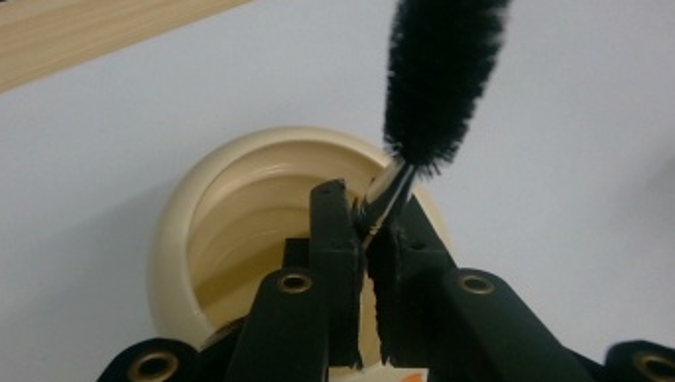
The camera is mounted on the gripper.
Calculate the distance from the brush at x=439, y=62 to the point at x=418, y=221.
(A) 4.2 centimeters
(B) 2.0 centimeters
A
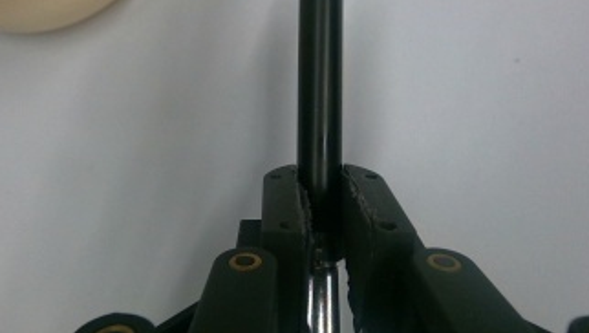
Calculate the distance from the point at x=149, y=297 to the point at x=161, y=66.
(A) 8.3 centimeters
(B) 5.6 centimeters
A
